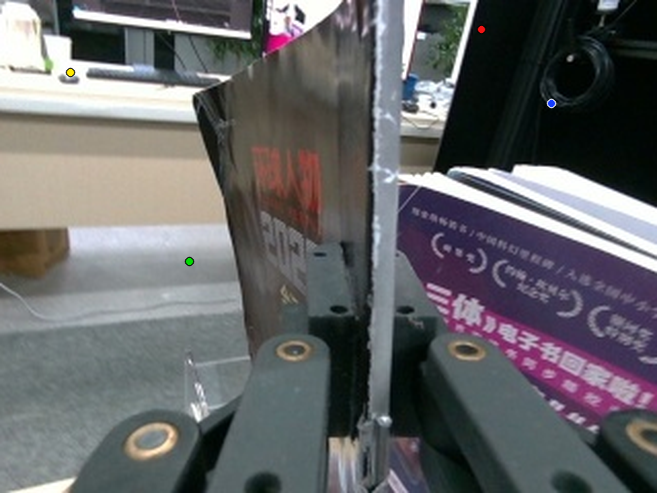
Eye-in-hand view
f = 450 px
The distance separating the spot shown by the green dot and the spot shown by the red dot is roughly 1.4 metres.
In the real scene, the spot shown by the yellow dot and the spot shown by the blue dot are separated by 1.4 metres, point to point.
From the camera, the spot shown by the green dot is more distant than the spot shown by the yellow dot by 0.6 metres.
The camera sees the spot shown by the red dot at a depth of 1.2 metres.
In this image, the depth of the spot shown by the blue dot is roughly 1.2 metres.
